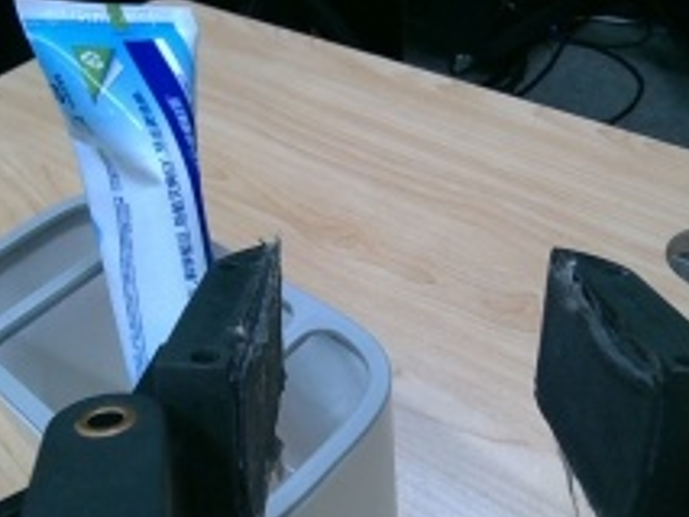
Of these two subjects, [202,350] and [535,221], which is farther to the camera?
[535,221]

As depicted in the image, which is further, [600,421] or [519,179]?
[519,179]

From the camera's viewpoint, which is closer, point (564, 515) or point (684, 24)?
point (564, 515)

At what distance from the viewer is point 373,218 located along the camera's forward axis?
1.329ft

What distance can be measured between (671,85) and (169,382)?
5.834 ft

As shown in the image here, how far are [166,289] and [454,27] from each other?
153.3 cm

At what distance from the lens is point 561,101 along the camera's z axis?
5.303ft

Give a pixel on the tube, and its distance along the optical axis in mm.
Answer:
(137,169), 197 mm

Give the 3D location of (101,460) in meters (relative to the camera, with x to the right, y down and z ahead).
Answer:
(-0.022, 0.018, 0.064)

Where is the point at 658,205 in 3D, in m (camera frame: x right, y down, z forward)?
(0.174, -0.029, 0.388)

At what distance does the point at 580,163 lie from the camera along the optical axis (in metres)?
0.42

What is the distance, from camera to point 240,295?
9.0cm

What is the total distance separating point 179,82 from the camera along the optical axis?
20.8 cm

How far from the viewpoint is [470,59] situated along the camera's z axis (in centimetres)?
164.3

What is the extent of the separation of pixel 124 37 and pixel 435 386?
196 mm

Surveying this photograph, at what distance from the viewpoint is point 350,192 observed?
16.69 inches

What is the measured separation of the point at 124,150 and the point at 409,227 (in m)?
0.22

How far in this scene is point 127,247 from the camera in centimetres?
21.0
